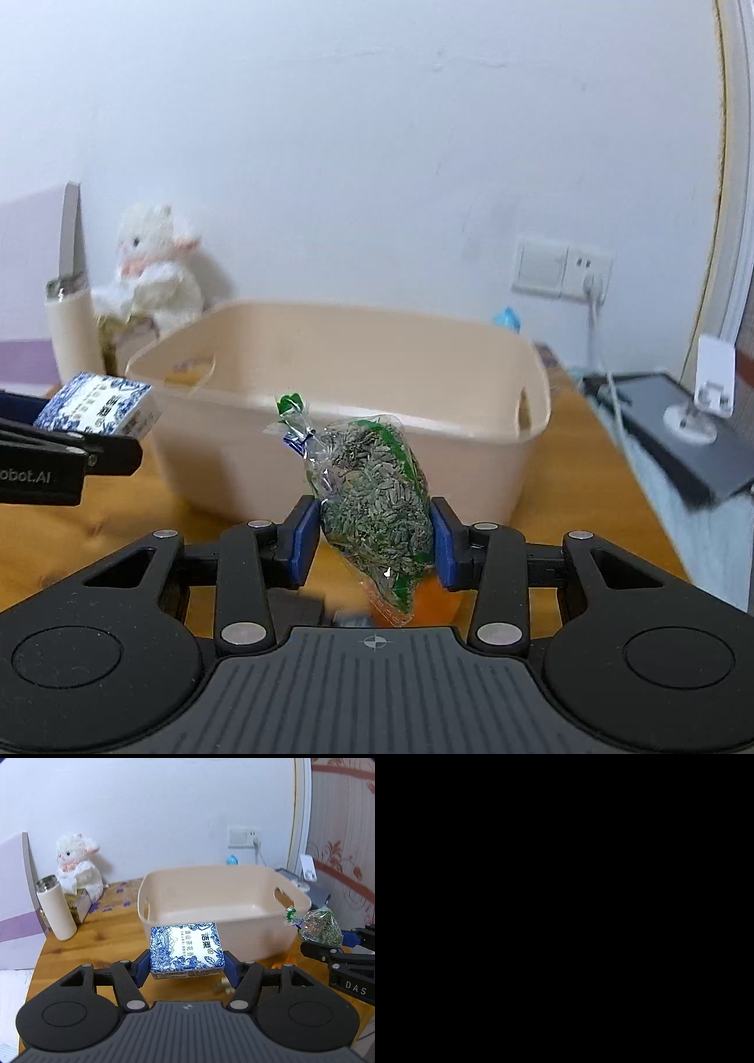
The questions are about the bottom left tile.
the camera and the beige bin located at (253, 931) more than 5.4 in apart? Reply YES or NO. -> YES
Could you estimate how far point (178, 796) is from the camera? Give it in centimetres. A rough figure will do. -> Approximately 53 cm.
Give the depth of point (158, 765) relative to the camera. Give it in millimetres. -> Depth: 443 mm.
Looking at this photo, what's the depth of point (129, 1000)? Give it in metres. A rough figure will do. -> Roughly 0.06 m.
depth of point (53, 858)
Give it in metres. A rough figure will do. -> About 0.49 m.
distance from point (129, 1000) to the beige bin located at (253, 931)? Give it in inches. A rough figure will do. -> They're about 9 in apart.
